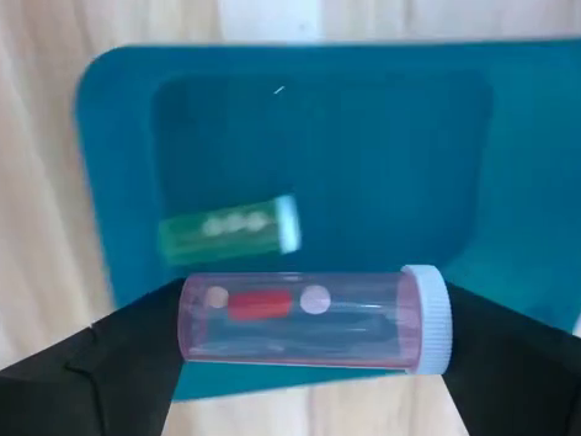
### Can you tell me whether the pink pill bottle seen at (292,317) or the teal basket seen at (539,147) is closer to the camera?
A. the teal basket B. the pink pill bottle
B

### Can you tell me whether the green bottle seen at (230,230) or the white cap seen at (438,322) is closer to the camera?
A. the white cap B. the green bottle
A

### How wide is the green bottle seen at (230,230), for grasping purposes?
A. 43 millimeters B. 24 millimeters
B

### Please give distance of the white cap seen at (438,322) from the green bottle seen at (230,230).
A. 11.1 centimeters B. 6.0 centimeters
A

